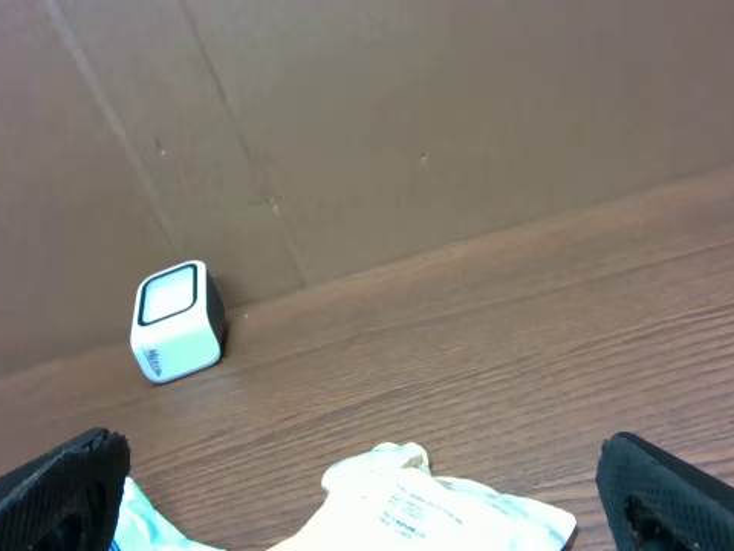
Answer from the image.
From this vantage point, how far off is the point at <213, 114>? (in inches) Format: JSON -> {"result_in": 22.2}
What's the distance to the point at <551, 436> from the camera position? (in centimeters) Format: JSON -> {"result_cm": 31.6}
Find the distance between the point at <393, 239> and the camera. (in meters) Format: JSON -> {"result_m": 0.622}
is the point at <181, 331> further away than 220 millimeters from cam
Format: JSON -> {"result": true}
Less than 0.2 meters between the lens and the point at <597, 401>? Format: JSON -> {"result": false}
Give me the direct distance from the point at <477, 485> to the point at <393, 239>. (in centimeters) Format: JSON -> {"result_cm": 36.8}
